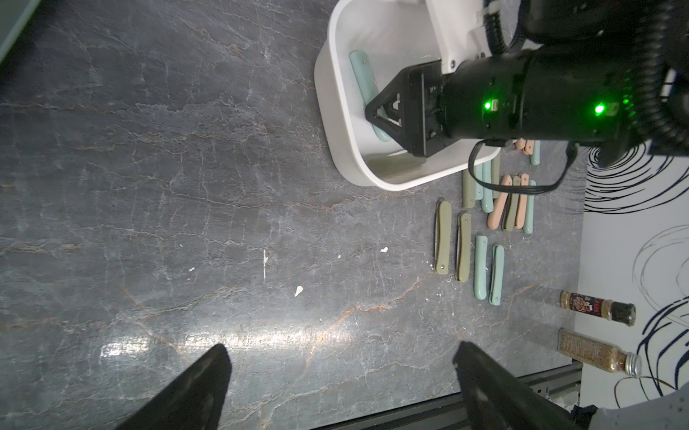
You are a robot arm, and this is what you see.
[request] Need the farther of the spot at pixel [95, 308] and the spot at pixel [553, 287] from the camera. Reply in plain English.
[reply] The spot at pixel [553, 287] is farther.
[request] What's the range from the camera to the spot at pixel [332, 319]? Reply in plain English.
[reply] It's 26.5 cm away.
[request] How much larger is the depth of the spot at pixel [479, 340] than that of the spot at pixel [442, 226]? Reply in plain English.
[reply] 6.0 cm behind.
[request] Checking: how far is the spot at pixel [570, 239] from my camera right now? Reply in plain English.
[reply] 57.5 cm or so.
